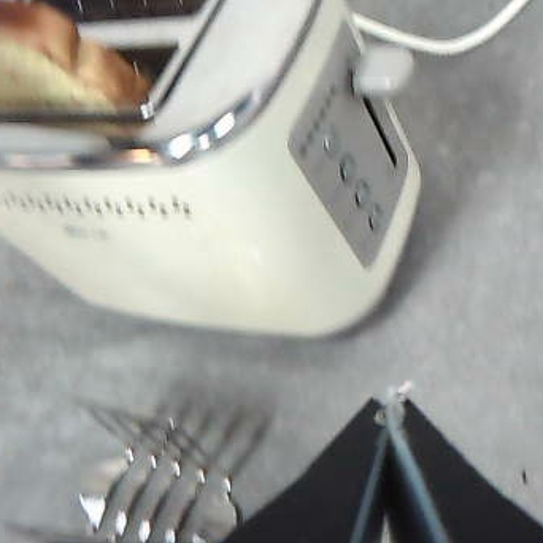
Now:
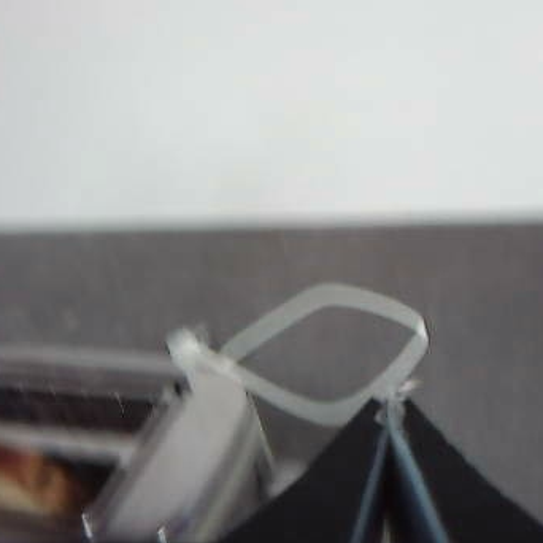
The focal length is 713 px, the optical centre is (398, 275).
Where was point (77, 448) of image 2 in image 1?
[130, 36]
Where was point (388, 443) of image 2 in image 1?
on the gripper
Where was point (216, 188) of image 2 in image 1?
out of view
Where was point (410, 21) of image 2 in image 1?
out of view
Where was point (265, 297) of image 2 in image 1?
out of view
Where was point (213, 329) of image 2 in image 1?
out of view
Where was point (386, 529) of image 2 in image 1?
on the gripper
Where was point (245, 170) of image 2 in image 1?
out of view
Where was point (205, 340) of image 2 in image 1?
out of view
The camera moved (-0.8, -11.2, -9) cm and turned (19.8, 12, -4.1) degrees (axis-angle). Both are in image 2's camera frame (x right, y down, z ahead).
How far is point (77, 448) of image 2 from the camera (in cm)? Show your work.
In image 1: (130, 36)
Lens distortion: small
Without the rotation = (130, 36) rotated by (-19.8, -12, 4.1) degrees = (-25, 256)
Disparity in y = 256 - 448 = -192 px
Pixels from centre = 256 - 275 = -19 px
Depth = (focal length × move down - pixels from centre × move ahead) / disparity = (713 × (-11.2) - (-19) × (-9)) / (-192) = (-7985.6 - 171) / (-192) = -8156.6 / (-192) = 42.5 cm
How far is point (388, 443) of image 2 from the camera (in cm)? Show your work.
In image 1: it moves with the camera, so can't triangulate
Depth by eye ≈ 11.0 cm
